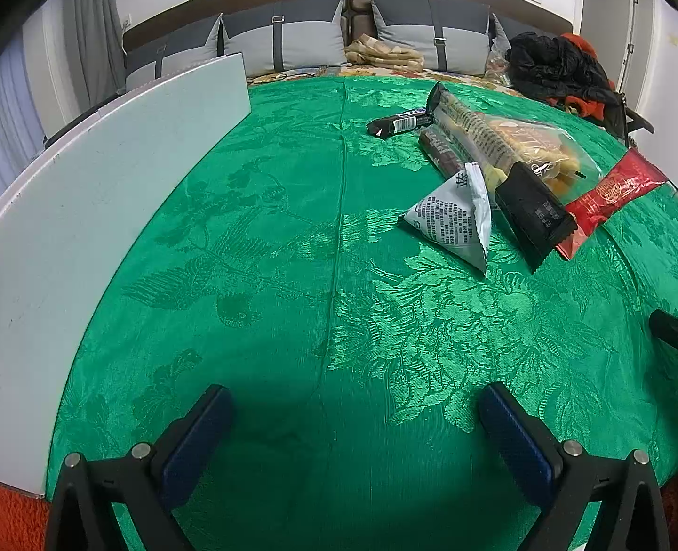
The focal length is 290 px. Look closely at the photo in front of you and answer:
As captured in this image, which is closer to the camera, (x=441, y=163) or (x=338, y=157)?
(x=441, y=163)

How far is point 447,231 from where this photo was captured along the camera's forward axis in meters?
0.148

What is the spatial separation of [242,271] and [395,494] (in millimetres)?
132

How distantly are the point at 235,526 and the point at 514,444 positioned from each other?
0.104 metres

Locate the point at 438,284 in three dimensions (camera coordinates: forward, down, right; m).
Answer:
(0.141, 0.004, 0.050)

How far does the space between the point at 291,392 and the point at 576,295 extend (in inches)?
6.59

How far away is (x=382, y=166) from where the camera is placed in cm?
22.4

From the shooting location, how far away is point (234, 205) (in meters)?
0.198

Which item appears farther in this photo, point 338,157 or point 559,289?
point 338,157

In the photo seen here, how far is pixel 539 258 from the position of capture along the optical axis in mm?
138

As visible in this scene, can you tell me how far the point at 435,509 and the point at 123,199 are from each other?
255mm

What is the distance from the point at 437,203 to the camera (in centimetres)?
14.8

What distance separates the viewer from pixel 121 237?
16.8cm

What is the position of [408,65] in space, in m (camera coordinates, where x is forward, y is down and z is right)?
(0.939, -0.871, 0.268)

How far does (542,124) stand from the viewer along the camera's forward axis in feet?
0.606

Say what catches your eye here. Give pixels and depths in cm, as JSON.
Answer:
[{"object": "green cloth", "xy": [303, 310], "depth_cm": 13.5}]

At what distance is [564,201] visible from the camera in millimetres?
187

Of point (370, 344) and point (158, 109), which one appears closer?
point (370, 344)
